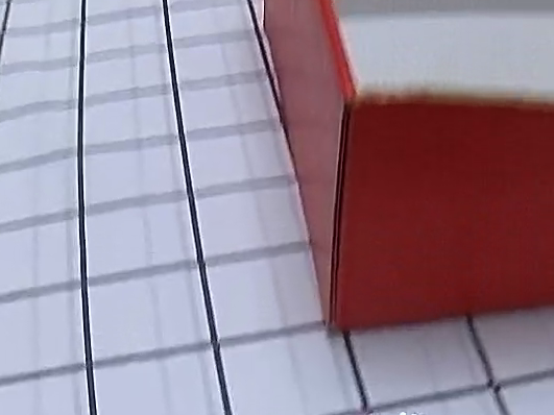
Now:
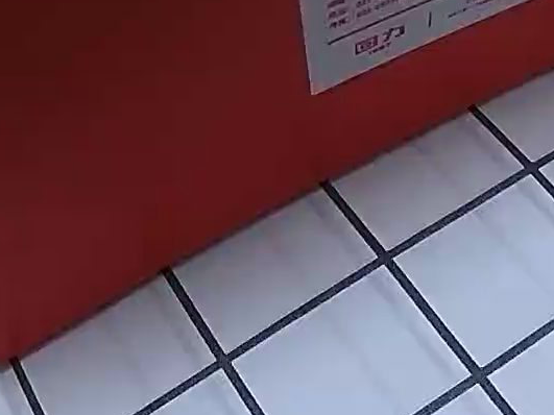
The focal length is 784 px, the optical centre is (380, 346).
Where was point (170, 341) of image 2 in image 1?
[459, 360]
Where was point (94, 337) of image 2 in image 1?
[408, 340]
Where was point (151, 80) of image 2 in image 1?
out of view
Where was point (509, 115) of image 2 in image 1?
out of view
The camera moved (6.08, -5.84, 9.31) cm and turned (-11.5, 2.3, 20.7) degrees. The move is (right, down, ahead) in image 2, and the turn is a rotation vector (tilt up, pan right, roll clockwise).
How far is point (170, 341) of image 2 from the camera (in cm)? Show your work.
Match in image 1: (459, 360)
Lens distortion: too large to triangulate
Estimated depth ≈ 19.1 cm
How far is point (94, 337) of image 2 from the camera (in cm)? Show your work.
Match in image 1: (408, 340)
Lens distortion: too large to triangulate
Estimated depth ≈ 19.2 cm
